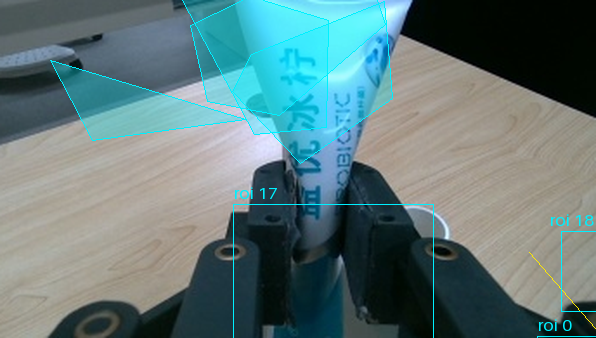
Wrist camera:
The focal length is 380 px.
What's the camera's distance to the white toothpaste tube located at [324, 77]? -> 0.084 meters
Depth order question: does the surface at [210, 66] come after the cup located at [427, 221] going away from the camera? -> yes
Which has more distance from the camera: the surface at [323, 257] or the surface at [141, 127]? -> the surface at [141, 127]
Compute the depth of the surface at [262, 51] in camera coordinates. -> 0.084 meters
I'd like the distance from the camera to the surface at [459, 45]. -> 0.851 meters
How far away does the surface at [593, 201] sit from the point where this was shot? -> 0.298 meters
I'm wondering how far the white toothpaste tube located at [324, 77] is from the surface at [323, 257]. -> 0.044 meters
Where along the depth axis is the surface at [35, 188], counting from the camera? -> 0.288 meters
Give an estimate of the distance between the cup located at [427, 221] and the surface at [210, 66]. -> 1.785 meters
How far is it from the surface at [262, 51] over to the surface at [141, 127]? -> 0.305 meters
